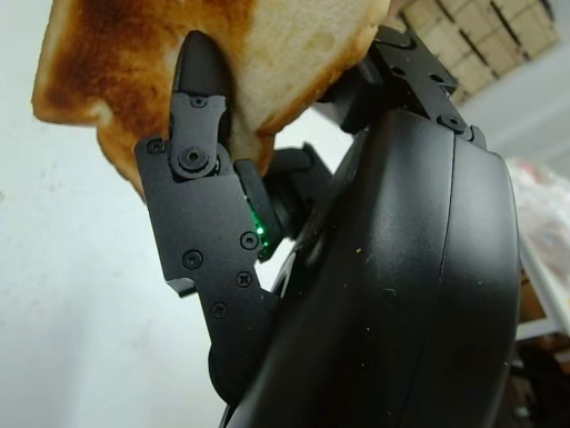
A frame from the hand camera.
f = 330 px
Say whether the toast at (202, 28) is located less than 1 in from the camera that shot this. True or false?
false

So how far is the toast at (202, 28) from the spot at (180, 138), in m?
0.034 m

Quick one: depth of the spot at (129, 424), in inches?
7.9 in

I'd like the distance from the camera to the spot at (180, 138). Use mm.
79 mm

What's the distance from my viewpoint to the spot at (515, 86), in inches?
111.3 in

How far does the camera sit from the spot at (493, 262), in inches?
2.5 in

